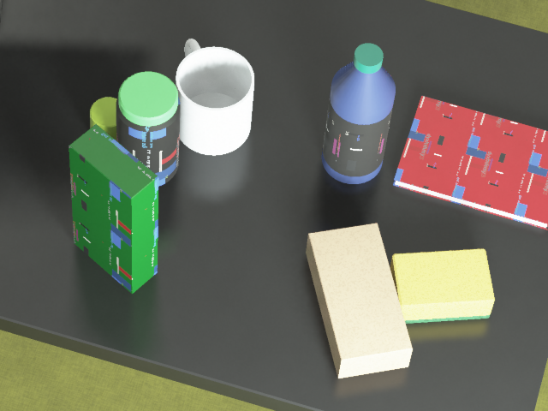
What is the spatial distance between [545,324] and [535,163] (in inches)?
7.92

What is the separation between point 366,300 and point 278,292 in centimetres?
10.4

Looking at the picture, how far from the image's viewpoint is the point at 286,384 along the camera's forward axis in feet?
6.910

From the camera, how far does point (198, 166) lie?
2.246 metres

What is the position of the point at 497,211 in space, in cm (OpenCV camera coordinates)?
(24.8, 0.7, 223.0)

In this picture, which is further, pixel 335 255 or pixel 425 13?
pixel 425 13

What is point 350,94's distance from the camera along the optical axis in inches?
83.58

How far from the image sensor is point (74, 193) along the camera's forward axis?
2092 mm

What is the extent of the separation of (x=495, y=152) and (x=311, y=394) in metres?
0.369

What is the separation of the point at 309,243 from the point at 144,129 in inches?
8.50

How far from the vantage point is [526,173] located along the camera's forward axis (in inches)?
88.65

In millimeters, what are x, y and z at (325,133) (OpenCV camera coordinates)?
(57, -80, 2212)

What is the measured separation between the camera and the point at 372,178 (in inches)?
88.56

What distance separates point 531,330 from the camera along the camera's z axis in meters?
2.158

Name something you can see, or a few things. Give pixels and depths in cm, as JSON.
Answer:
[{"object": "bottle", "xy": [358, 117], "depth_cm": 213.6}, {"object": "jar", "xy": [150, 122], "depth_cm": 211.7}]

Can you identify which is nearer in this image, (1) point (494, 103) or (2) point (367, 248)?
(2) point (367, 248)

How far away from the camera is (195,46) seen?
2.238m
